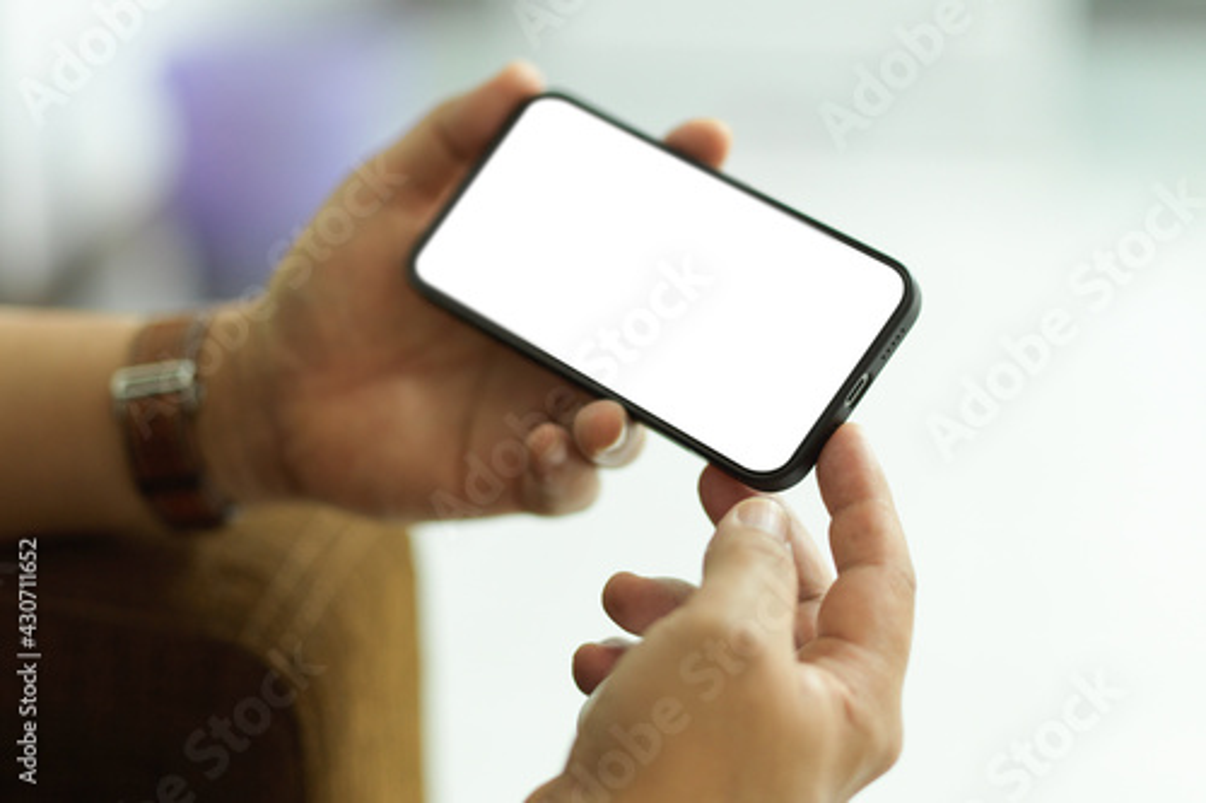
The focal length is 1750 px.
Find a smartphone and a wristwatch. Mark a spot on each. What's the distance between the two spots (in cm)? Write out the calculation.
Smartphone: at (669, 290), depth ≈ 53.7 cm
Wristwatch: at (167, 423), depth ≈ 58.5 cm
Offset across the image ≈ 17.1 cm
Depth offset = 58.5 - 53.7 = 4.8 cm
Distance = √(offset across the image² + depth offset²) = √(17.1² + 4.8²) = 17.8 cm
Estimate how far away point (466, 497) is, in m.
0.58
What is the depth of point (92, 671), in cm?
49.7
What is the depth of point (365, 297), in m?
0.58
